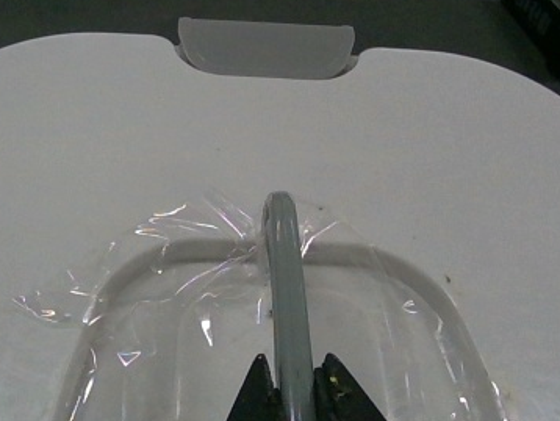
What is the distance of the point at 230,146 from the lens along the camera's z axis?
7.24 inches

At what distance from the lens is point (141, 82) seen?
0.662 ft

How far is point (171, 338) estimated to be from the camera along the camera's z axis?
0.14m

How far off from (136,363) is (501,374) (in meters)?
0.08

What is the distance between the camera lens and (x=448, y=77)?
0.22 m

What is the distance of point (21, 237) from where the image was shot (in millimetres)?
153

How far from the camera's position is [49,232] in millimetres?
155

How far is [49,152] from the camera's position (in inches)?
6.93

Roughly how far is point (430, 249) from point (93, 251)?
0.279 ft

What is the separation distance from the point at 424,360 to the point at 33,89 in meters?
0.14

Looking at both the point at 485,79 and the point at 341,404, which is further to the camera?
the point at 485,79

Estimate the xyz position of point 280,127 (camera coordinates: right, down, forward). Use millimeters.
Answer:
(0, -25, 192)

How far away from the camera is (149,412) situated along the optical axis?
0.409 feet

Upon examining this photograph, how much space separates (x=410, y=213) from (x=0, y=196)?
0.11 meters

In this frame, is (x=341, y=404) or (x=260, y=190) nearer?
(x=341, y=404)

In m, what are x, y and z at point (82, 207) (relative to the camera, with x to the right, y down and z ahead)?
(-0.052, -0.001, 0.162)

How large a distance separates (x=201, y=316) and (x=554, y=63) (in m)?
0.53

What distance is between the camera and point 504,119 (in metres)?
0.21

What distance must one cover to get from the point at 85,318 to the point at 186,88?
0.298 ft

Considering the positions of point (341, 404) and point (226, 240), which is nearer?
point (341, 404)

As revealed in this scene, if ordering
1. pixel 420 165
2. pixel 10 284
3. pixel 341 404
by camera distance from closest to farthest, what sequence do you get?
pixel 341 404, pixel 10 284, pixel 420 165

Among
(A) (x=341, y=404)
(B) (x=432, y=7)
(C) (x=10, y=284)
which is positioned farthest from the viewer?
(B) (x=432, y=7)

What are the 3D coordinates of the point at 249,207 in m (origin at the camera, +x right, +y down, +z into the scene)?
(-0.008, -0.001, 0.168)
